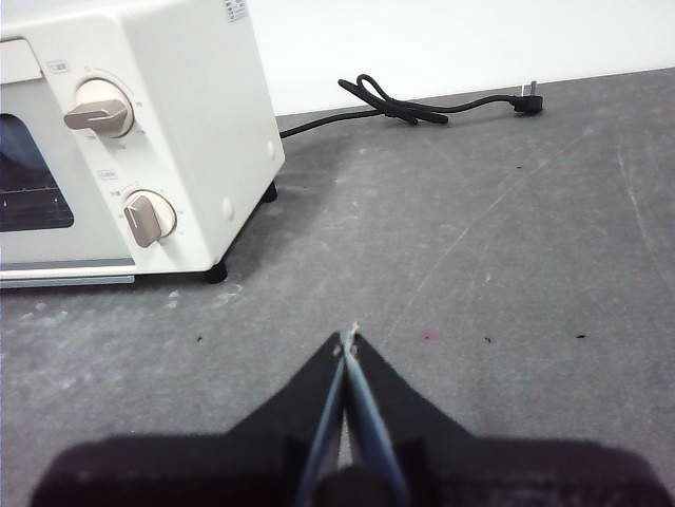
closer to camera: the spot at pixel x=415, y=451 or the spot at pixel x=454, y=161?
spot at pixel x=415, y=451
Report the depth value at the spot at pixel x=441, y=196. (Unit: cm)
45.8
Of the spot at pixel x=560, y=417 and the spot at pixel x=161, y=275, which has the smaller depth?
spot at pixel x=560, y=417
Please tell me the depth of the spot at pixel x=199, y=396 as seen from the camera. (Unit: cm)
29.0
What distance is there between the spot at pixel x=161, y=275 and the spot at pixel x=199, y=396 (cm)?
16.0
